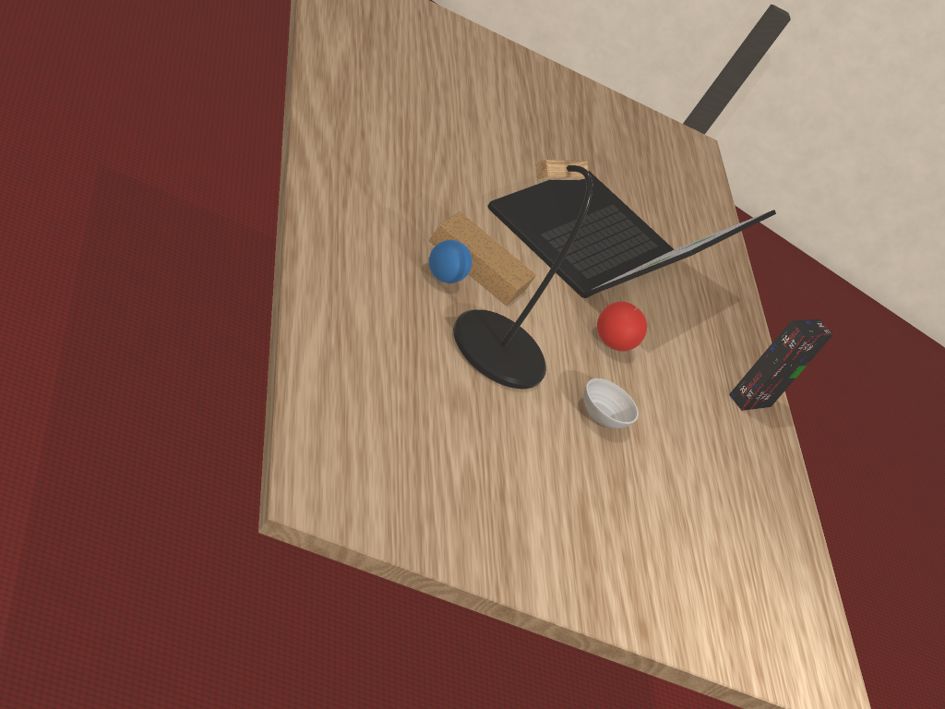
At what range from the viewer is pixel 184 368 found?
379.3 centimetres

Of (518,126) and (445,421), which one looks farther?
(518,126)

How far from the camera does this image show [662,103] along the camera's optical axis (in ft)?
18.45

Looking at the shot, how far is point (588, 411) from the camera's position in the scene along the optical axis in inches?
110.66

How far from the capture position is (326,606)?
3509 mm

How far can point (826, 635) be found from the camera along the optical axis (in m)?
2.73

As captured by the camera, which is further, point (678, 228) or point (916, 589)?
point (916, 589)

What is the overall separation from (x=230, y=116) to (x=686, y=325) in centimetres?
176.8

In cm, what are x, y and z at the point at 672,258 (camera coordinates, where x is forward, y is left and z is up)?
(296.3, -31.6, 15.2)

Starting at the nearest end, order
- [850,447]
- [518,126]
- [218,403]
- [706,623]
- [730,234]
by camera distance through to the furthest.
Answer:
1. [706,623]
2. [730,234]
3. [518,126]
4. [218,403]
5. [850,447]

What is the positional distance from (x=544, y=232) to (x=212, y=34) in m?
1.96

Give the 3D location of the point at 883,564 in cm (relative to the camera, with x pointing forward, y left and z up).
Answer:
(465.7, -102.1, -52.1)

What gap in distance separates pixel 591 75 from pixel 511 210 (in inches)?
101.94

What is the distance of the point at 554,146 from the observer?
341.3 cm

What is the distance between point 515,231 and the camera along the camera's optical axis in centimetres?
310.2

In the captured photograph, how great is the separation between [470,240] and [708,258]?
2.098 feet

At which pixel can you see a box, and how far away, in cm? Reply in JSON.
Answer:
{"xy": [781, 364], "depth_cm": 301.6}

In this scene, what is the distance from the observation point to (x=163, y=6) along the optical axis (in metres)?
4.79
